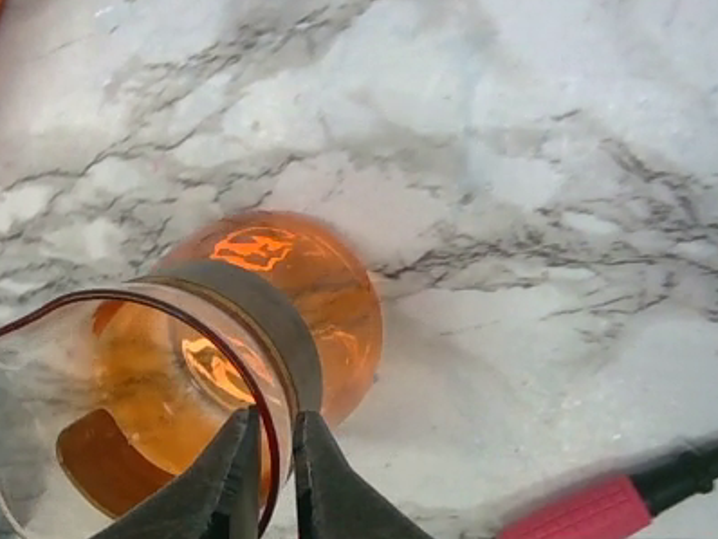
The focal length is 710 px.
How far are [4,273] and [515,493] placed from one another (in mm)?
226

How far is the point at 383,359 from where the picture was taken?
10.63 inches

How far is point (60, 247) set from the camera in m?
0.28

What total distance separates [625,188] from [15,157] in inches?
9.09

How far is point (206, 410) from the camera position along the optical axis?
21.0cm

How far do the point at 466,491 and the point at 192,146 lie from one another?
6.66 inches

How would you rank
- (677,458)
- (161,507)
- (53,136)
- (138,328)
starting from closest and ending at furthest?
1. (161,507)
2. (138,328)
3. (677,458)
4. (53,136)

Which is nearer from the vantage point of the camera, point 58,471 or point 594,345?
point 58,471

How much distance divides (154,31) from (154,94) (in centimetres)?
2.2

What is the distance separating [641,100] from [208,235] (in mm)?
158

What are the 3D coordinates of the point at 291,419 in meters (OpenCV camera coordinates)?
(-0.017, 0.037, 0.174)

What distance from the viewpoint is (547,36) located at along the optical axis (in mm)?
247

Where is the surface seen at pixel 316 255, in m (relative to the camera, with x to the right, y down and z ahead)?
(-0.015, -0.005, 0.253)

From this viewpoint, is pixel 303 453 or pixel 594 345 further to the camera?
pixel 594 345

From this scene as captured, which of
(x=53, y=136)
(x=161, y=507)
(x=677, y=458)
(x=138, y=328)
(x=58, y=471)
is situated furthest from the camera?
(x=53, y=136)

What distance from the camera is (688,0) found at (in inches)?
9.44

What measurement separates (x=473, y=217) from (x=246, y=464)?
0.16 metres

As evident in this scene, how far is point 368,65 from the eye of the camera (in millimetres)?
256

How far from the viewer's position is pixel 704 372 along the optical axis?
0.25 metres

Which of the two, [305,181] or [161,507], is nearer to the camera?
[161,507]

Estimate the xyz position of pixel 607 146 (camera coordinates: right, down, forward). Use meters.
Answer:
(0.083, -0.041, 0.249)

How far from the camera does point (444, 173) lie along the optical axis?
0.844 ft

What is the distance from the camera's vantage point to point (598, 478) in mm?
264
